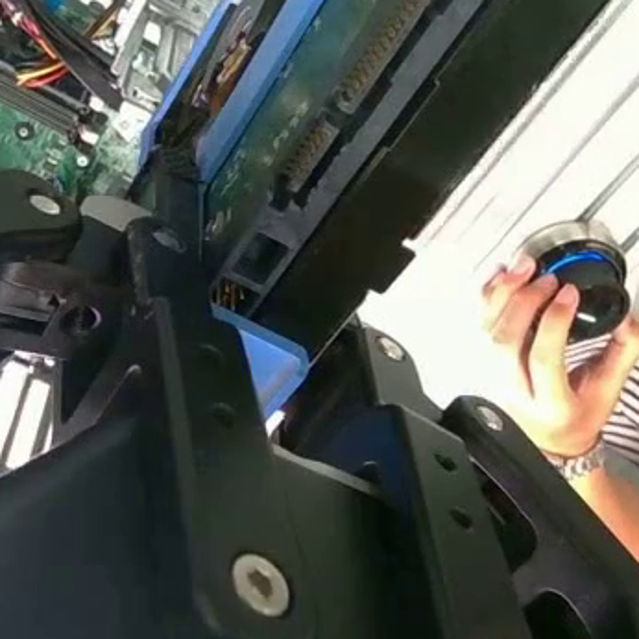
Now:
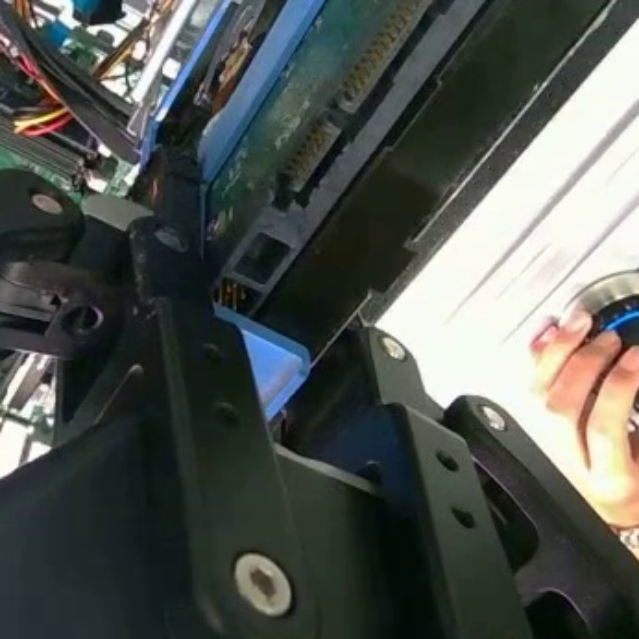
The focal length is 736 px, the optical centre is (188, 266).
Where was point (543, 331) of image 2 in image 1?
[494, 276]
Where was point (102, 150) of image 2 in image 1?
[94, 103]
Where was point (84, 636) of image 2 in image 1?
on the gripper
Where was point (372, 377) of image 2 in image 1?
on the gripper
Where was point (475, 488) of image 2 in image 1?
on the gripper
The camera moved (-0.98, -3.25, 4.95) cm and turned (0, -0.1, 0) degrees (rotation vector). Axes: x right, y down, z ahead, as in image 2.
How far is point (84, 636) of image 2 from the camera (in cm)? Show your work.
Match in image 1: it moves with the camera, so can't triangulate
Depth by eye ≈ 5.9 cm
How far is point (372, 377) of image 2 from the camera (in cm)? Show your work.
Match in image 1: it moves with the camera, so can't triangulate
Depth by eye ≈ 11.2 cm
